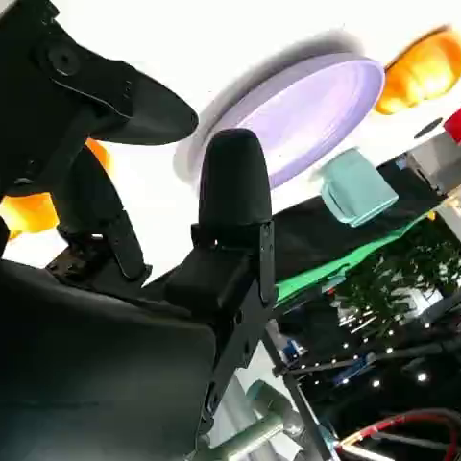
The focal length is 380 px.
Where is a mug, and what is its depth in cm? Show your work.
Location: (357, 188)
Endpoints: (328, 209), (376, 170)
Apparent span = √((376 − 328)² + (209 − 170)²) = 62 px
True span ≈ 8.8 cm
Distance from the camera = focal length × true span / apparent span = 380 × 8.8 / 62 = 53.9 cm
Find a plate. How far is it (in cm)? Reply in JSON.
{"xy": [308, 106], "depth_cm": 34.2}
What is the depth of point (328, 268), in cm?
105.7
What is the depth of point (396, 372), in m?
4.514
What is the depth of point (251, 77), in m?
0.263
